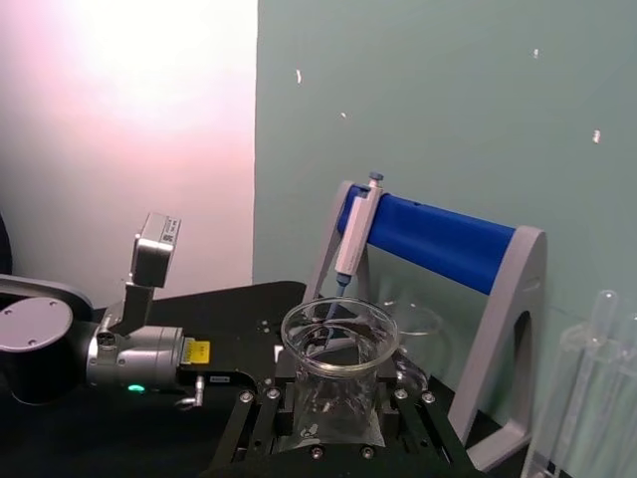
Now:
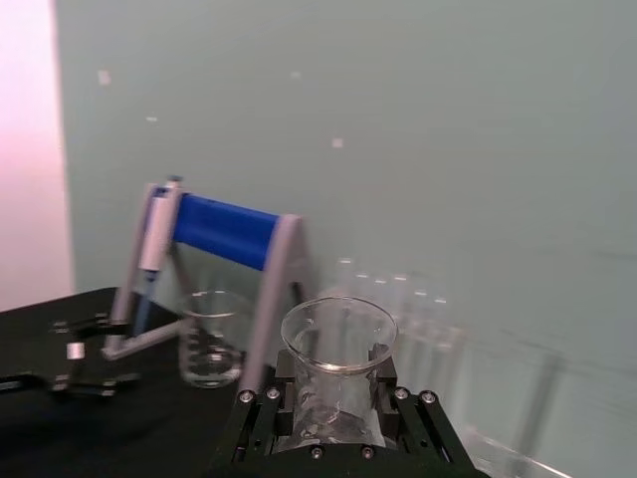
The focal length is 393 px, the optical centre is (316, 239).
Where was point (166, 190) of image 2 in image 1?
[366, 189]
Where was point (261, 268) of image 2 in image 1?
[486, 289]
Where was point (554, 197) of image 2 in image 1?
out of view
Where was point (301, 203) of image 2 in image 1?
[527, 212]
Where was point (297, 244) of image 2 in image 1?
[536, 264]
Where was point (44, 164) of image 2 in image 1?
[239, 162]
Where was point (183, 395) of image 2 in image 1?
hidden
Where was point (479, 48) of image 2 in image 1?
out of view
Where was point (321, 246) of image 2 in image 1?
[553, 267]
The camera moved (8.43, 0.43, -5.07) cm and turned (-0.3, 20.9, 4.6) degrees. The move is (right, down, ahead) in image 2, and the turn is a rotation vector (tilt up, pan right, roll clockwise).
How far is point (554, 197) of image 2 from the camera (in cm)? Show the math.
Same point in image 1: out of view, so can't triangulate
Depth by eye ≈ 36.5 cm
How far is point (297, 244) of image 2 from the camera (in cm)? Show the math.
Same point in image 1: (536, 264)
Lens distortion: small
Without the rotation = (536, 264) rotated by (0.3, -20.9, -4.6) degrees = (375, 249)
Shift in x = 375 - 297 = 78 px
Pixels from centre = 375 - 316 = 59 px
Depth = (focal length * move right - pixels from centre * move ahead) / shift = (393 * 8.43 - 59 * (-5.07)) / 78 = (3312.99 - (-299.13)) / 78 = 3612.12 / 78 = 46.3 cm
